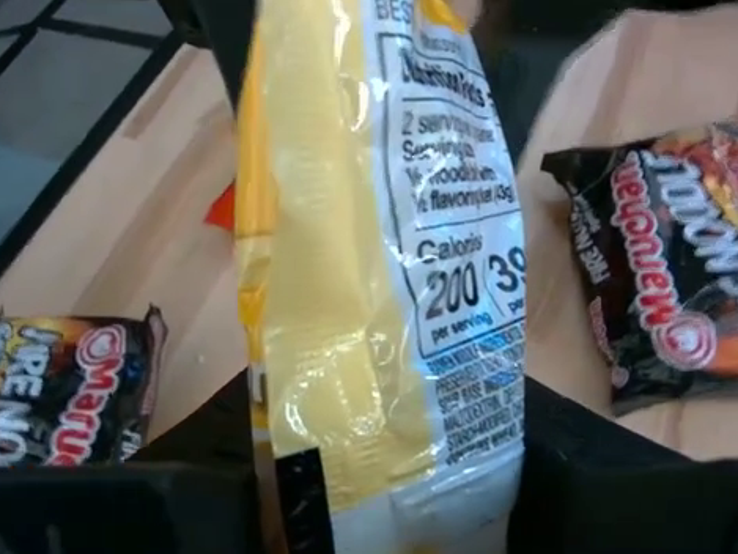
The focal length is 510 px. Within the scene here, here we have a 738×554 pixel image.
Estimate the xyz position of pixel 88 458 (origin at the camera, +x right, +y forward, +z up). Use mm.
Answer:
(-104, 182, -67)

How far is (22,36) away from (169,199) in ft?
7.43

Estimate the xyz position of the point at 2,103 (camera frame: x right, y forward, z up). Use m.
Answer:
(-1.336, 1.771, 0.635)

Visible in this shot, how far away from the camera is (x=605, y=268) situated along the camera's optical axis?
9.62 inches

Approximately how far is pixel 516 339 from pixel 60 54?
2.32 meters

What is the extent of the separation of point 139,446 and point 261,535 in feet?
0.53

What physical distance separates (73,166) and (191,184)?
97 mm

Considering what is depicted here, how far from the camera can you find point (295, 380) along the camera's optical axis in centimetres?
6.1

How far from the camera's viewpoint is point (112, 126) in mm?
359

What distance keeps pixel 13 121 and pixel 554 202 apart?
79.48 inches

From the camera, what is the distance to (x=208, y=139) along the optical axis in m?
0.34

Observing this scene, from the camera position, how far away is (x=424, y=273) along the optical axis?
0.214 ft

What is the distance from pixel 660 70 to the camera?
0.32 meters

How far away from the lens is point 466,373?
6.7 cm

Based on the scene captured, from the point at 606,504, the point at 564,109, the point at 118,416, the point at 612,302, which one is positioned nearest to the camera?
the point at 606,504

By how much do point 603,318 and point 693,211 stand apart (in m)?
0.06

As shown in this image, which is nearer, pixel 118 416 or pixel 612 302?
pixel 118 416

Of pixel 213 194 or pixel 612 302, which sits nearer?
pixel 612 302

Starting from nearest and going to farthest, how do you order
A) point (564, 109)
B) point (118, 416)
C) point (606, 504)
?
point (606, 504) < point (118, 416) < point (564, 109)

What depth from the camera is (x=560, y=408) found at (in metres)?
0.07

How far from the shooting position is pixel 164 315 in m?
0.28

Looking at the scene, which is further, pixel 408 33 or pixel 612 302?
pixel 612 302

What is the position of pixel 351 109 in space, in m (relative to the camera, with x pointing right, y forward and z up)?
(-0.002, 0.064, 0.021)
